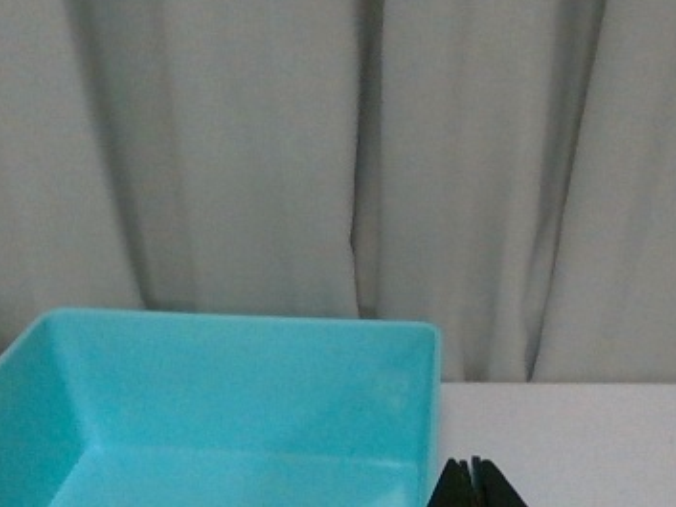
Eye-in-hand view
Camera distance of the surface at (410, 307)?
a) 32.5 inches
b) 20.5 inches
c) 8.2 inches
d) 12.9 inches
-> b)
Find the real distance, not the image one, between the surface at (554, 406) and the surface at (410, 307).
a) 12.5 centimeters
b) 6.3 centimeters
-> a)
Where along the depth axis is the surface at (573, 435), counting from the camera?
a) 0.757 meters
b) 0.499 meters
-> b)
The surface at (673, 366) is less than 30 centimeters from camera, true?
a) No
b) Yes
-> a)
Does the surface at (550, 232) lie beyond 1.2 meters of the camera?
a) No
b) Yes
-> a)
